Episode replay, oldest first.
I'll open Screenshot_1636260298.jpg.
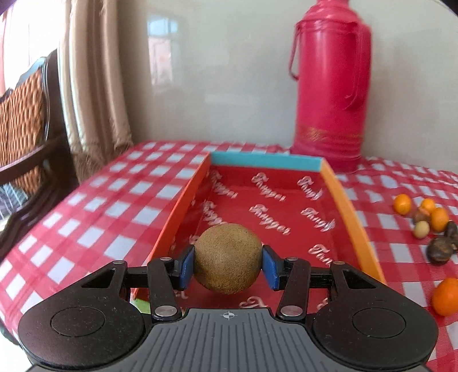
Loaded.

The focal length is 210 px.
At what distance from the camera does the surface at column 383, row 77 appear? About 34.0 cm
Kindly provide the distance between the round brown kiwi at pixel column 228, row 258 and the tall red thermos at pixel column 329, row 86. About 31.3 cm
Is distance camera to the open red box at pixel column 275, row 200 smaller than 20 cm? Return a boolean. False
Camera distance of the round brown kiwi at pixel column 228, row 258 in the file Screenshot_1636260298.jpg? About 12.6 cm
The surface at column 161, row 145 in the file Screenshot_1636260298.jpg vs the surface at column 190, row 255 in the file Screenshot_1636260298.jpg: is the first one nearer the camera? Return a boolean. False
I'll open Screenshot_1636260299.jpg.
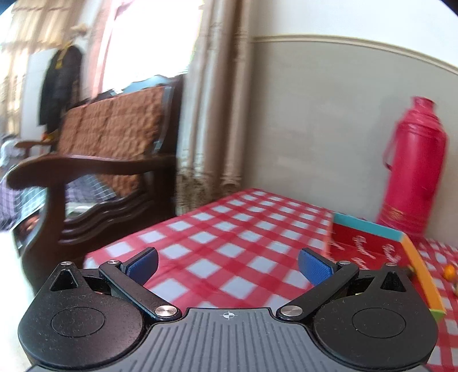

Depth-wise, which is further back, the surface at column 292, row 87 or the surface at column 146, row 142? The surface at column 146, row 142
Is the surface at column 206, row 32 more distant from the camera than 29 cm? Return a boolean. True
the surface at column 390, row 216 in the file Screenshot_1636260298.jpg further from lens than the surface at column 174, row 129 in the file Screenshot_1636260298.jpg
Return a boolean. False
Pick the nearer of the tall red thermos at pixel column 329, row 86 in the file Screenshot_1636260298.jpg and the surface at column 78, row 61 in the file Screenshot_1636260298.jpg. The tall red thermos at pixel column 329, row 86 in the file Screenshot_1636260298.jpg
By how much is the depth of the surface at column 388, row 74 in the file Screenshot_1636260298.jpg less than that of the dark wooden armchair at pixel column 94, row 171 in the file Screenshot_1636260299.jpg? 13.9 cm
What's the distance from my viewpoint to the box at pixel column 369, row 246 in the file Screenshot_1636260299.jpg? About 33.6 cm
